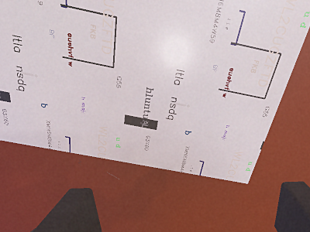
Let me know the depth of pixel [146, 136].
[A] 9.7 cm
[B] 26.7 cm
[C] 44.3 cm
[D] 16.1 cm
[D] 16.1 cm
Let me know the depth of the book located at [126, 50].
[A] 14.4 cm
[B] 7.9 cm
[A] 14.4 cm
Let me know the depth of pixel [260, 85].
[A] 6.8 cm
[B] 13.6 cm
[B] 13.6 cm
Let me know the depth of pixel [214, 72].
[A] 98.8 cm
[B] 26.7 cm
[C] 13.9 cm
[D] 51.4 cm
[C] 13.9 cm
